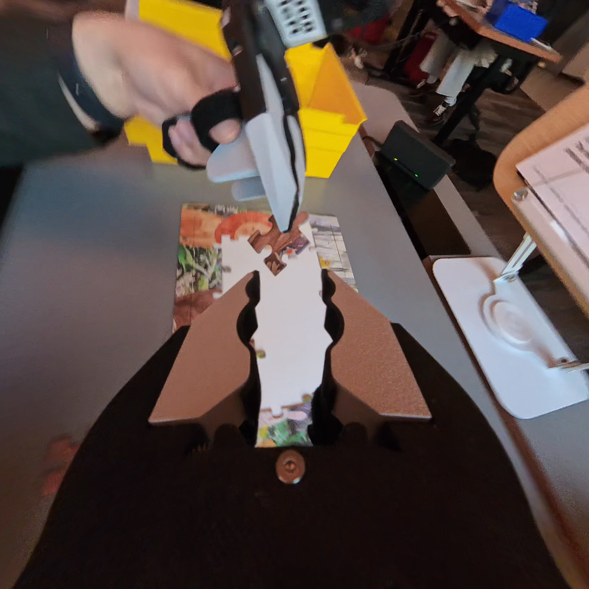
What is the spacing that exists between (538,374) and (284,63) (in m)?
0.45

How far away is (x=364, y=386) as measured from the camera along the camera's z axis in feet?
0.23

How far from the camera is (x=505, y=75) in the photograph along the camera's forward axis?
2.02 metres

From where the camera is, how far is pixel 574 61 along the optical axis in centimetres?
440.1

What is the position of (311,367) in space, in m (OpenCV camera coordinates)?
(0.018, 0.077, 0.259)

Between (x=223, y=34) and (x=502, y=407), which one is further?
(x=502, y=407)

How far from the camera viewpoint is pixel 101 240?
0.27 metres

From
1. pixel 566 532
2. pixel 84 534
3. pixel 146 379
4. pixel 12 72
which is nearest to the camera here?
pixel 84 534

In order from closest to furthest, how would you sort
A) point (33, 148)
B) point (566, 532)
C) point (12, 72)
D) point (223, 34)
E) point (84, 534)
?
1. point (84, 534)
2. point (223, 34)
3. point (12, 72)
4. point (33, 148)
5. point (566, 532)

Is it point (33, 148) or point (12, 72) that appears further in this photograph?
point (33, 148)

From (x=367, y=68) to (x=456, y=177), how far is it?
1.61 meters

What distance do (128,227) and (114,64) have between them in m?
0.15

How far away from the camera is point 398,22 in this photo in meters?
3.48

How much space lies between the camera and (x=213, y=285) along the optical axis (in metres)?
0.28

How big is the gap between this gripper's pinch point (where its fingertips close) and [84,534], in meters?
0.13

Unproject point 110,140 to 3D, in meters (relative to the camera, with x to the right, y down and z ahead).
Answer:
(-0.166, -0.139, 0.223)

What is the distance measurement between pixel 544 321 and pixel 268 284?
41.9cm

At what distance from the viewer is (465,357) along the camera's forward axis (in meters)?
0.31

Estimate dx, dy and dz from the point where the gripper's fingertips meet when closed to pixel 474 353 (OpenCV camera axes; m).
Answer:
(0.233, 0.090, 0.165)

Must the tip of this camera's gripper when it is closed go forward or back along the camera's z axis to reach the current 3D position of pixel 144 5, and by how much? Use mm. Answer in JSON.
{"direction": "forward", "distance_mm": 190}

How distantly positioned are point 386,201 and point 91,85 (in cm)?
39.3

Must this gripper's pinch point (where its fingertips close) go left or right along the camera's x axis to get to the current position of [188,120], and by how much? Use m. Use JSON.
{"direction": "left", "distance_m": 0.077}

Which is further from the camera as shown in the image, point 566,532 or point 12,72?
point 566,532

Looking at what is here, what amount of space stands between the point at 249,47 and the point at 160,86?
0.260 feet

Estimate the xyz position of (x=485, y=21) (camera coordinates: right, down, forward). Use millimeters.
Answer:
(1158, -1654, 1497)

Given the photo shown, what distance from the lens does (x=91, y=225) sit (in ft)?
0.89

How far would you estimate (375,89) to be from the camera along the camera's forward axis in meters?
0.64
